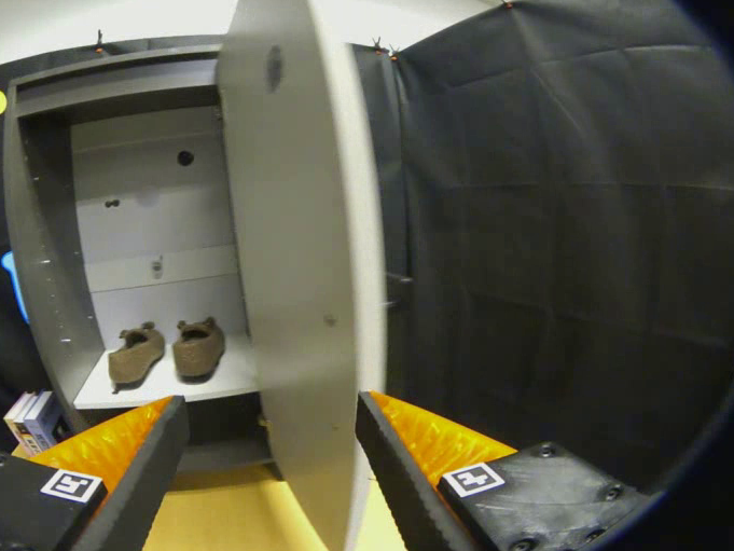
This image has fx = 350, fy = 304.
The surface at (175,253) is less than 10in from camera, true?
no

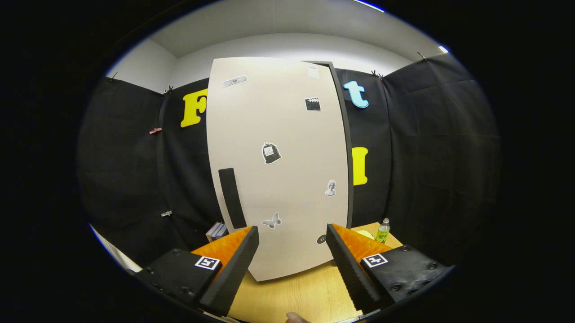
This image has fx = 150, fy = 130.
The surface at (374,148) is less than 72in from camera, true?
yes

